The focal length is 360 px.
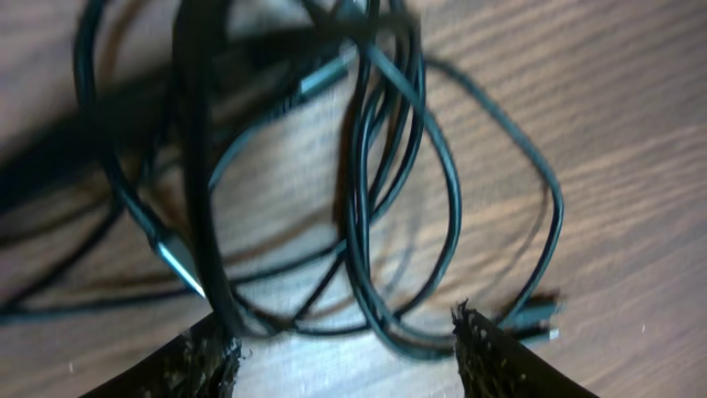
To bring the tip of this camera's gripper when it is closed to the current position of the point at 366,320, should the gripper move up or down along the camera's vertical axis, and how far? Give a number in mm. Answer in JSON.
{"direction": "down", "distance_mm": 29}

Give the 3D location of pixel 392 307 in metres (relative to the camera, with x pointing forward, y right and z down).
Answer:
(0.190, 0.020, 0.057)

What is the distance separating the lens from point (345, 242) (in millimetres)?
172

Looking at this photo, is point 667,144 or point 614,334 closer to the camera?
point 667,144

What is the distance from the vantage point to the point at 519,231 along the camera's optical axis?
19.9cm

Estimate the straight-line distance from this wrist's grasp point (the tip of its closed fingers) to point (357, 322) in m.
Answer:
0.097

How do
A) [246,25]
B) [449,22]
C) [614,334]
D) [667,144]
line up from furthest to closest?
[614,334], [667,144], [449,22], [246,25]

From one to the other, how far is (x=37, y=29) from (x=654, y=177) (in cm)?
30.7

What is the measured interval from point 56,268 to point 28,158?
44 mm

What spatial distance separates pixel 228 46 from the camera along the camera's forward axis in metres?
0.135

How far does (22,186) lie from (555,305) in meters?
0.270

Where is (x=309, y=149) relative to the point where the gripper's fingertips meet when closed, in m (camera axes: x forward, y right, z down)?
(0.060, -0.018, -0.055)

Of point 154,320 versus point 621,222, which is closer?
point 154,320

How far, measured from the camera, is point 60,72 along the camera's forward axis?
12.4cm

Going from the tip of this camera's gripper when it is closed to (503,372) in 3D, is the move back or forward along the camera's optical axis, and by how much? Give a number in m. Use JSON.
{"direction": "back", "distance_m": 0.026}

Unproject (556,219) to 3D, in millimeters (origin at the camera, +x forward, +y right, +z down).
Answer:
(203, 115, 11)

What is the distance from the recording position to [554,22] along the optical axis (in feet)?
0.553

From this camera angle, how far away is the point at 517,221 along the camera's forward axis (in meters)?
0.197

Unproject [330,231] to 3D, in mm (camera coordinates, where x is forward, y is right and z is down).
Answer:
(168, -11, 15)

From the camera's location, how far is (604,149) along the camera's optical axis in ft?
0.653

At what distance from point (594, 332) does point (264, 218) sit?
23.6 cm

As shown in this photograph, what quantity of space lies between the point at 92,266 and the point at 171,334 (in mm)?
45

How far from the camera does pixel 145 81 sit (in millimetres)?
131

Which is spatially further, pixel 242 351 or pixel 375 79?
pixel 242 351

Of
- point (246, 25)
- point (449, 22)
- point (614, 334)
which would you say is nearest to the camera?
point (246, 25)

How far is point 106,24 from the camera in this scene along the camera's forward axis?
123 millimetres

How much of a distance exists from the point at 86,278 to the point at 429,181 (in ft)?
0.505
